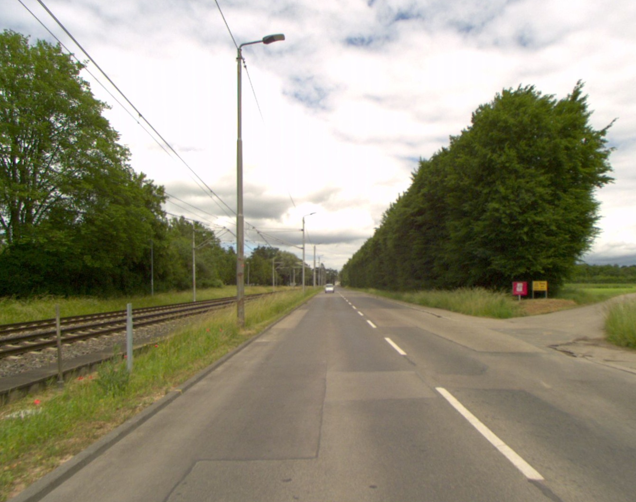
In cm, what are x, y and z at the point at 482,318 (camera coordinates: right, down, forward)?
(745, 307, 1911)

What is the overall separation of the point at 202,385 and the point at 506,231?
68.2 ft

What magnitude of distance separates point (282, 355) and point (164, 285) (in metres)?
46.8

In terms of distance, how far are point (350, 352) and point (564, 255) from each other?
61.0 feet

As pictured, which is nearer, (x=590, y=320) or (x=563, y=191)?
(x=590, y=320)

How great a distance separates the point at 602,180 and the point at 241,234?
68.9 ft

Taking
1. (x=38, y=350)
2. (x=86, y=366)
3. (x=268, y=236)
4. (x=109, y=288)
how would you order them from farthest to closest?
(x=268, y=236) > (x=109, y=288) > (x=38, y=350) > (x=86, y=366)

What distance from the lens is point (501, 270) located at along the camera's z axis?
2403cm

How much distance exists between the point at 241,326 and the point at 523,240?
18.8 m

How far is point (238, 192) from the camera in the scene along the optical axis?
13410 millimetres

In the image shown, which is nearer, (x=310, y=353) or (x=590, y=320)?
(x=310, y=353)

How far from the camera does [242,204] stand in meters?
13.4

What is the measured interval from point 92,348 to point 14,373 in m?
3.14

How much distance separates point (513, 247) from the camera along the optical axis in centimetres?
2358

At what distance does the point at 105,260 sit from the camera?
117 ft

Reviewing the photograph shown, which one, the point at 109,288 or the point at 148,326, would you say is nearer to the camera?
the point at 148,326

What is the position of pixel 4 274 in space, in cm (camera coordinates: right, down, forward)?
(-2105, 167, 2977)

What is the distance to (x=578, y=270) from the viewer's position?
23.7 meters

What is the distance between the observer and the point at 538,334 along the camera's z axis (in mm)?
13353

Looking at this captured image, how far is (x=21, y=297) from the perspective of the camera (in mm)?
29733

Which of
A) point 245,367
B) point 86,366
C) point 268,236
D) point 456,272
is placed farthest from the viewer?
point 268,236

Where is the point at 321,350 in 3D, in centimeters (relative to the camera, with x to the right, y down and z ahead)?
(11, 246, 1039)

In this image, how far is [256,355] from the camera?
10.2 metres
